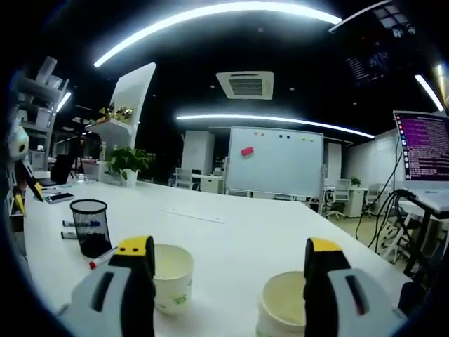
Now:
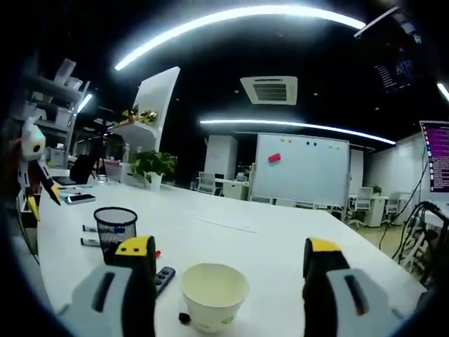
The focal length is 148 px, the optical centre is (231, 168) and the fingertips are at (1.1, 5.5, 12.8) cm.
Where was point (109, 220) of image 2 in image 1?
[82, 209]
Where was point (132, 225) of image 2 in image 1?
[102, 213]
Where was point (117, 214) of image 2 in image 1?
[90, 205]
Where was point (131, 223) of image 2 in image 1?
[101, 211]
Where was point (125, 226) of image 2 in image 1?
[96, 215]
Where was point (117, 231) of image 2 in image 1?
[93, 224]
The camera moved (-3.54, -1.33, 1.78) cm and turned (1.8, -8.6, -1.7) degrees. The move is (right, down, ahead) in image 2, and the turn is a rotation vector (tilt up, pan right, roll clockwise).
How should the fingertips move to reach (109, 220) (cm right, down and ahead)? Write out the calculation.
In image 1: (82, 209)
Lens distortion: too large to triangulate
Estimated depth ≈ 20.2 cm
Right of the camera ≈ -23.7 cm
Down from the camera ≈ 10.1 cm
From the fingertips = (right, down, depth) − fingertips = (-23.7, 10.1, 20.2) − (1.1, 5.5, 12.8) = (-24.8, 4.6, 7.4) cm
Is that point where the fingertips would close? no
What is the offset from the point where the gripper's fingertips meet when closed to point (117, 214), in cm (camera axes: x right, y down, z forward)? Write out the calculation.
In image 1: (90, 205)
Lens distortion: large, but it mostly cancels out here
Without the rotation = (90, 205) rotated by (-1.8, 8.6, 1.7) degrees = (126, 202)
Shift in y = 202 − 214 = -12 px
Pixels from centre = 202 − 168 = 34 px
Depth = (focal length × move down − pixels from centre × move ahead) ÷ shift = (148 × (-1.33) − 34 × 1.78) ÷ (-12) = (-196.84 − 60.52) ÷ (-12) = -257.36 ÷ (-12) = 21.4 cm
Right of the camera ≈ -22.1 cm
Down from the camera ≈ 8.9 cm
From the fingertips = (right, down, depth) − fingertips = (-22.1, 8.9, 21.4) − (1.1, 5.5, 12.8) = (-23.2, 3.4, 8.6) cm
Is that point where the fingertips would close? no
